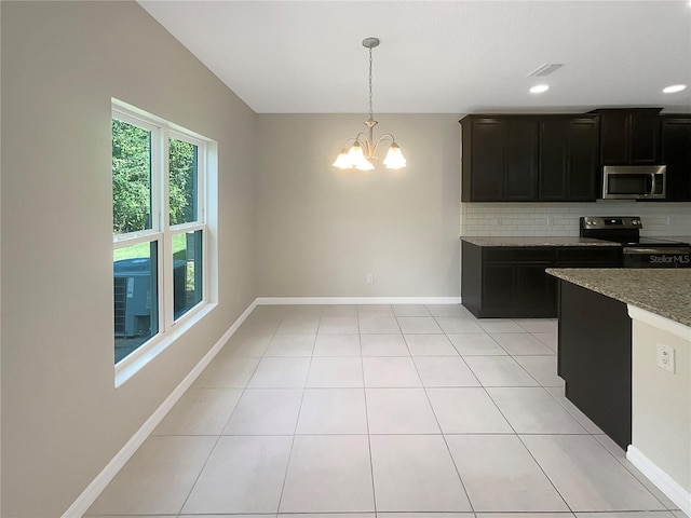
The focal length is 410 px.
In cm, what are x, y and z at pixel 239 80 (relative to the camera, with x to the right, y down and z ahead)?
(-100, -168, 387)

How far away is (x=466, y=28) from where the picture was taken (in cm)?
277

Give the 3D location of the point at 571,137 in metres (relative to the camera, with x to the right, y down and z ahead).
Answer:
(2.72, -1.46, 4.95)

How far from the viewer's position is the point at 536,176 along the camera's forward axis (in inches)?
197

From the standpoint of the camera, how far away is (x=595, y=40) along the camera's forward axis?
296 cm

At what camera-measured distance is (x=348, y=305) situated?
5.47 metres

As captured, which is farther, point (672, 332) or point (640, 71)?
point (640, 71)

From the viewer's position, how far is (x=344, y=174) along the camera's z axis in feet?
17.7

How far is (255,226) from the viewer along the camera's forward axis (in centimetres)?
542

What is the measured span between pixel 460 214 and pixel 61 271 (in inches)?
183

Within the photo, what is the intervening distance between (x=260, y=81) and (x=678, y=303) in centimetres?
365

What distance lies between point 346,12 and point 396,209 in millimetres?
3088

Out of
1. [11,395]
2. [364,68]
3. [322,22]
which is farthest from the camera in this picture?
[364,68]

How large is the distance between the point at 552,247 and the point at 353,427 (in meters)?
3.38

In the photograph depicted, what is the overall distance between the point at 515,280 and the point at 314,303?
99.4 inches

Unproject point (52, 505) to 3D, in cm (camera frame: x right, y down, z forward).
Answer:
(-114, 96, 159)

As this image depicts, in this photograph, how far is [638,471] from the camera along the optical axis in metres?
2.01

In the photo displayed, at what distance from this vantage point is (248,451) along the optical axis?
2.20 meters

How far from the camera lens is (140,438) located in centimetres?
229

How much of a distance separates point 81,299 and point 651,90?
5.28m

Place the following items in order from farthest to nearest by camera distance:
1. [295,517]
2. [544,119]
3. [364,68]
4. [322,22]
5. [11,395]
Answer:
1. [544,119]
2. [364,68]
3. [322,22]
4. [295,517]
5. [11,395]

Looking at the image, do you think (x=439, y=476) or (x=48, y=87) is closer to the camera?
(x=48, y=87)

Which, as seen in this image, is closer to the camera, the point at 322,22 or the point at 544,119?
the point at 322,22
